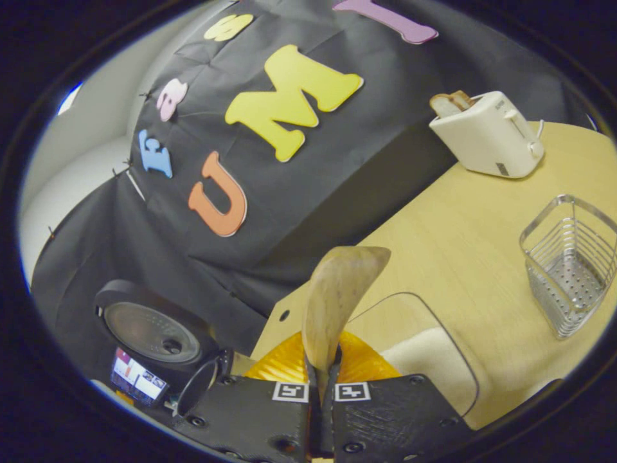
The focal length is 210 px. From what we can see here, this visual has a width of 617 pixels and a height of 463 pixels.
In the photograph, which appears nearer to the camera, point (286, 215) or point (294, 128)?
point (294, 128)

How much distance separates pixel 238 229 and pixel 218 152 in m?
0.37

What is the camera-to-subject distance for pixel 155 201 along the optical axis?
942 mm

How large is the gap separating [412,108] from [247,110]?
495 millimetres

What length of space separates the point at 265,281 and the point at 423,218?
0.80m

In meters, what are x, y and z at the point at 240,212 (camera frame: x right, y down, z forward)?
(-0.267, -0.089, 0.805)

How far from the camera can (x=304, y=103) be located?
505 mm

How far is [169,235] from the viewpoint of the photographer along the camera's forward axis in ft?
3.30

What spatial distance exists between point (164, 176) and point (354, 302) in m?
1.12

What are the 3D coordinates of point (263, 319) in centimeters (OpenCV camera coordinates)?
(-26.9, 58.0, 112.3)

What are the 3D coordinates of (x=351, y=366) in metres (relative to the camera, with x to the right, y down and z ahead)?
(0.021, 0.076, 0.085)

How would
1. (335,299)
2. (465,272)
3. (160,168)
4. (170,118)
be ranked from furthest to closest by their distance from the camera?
(160,168) → (170,118) → (465,272) → (335,299)

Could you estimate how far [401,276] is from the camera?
38.0 cm

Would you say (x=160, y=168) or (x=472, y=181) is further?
(x=160, y=168)

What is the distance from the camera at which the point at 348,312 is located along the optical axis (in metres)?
0.09

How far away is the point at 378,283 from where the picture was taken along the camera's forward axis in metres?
0.42

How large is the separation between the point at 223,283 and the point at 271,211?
2.032ft

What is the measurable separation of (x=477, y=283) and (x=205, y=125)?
93.5 centimetres

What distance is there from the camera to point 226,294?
3.538 feet

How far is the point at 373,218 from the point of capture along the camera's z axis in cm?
65.6

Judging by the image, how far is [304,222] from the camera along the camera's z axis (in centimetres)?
72.9

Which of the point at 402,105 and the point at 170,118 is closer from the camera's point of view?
the point at 402,105

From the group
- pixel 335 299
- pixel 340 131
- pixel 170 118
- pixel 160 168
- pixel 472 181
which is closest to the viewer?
pixel 335 299
